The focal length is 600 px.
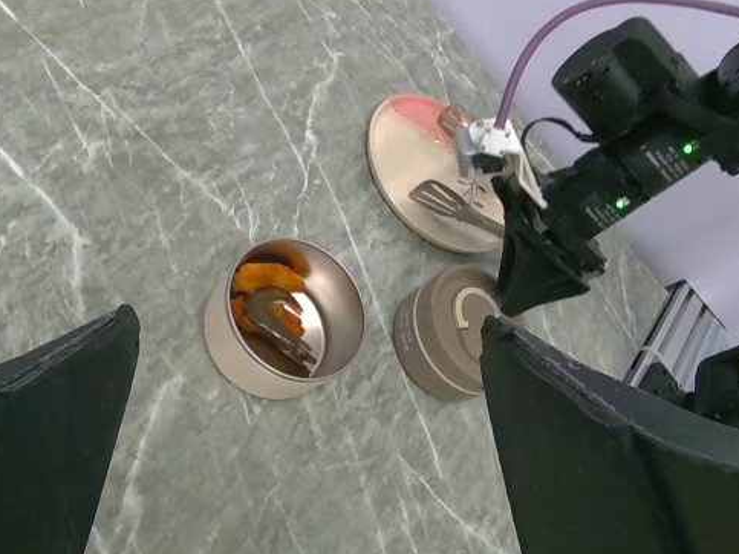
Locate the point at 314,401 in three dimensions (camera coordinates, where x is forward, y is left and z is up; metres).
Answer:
(0.495, 0.046, -0.102)

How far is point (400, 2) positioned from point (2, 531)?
0.841 meters

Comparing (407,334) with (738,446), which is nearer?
(738,446)

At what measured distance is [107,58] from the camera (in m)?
0.520

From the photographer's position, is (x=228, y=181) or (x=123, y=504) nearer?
(x=123, y=504)

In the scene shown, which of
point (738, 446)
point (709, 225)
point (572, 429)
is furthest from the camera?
point (709, 225)

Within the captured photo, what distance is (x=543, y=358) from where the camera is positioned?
114mm

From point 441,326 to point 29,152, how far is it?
36.4 centimetres

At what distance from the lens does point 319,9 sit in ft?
2.333

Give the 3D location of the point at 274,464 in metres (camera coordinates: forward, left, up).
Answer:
(0.454, 0.072, -0.142)

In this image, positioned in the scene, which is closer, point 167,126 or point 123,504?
point 123,504

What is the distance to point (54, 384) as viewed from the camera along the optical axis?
103 millimetres

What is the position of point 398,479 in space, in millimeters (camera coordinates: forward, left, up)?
(507, -24, -169)

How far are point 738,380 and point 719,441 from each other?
1.978 ft

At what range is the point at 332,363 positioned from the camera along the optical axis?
0.490 metres

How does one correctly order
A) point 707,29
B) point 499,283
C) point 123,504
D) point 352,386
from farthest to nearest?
point 707,29 → point 499,283 → point 352,386 → point 123,504

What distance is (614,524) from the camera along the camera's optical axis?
0.269 ft

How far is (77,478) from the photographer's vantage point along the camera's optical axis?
114 mm

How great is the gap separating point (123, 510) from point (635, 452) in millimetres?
388

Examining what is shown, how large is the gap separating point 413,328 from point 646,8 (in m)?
0.535

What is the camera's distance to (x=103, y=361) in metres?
0.126

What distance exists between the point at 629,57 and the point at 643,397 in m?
0.364

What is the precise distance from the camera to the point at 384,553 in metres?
0.474
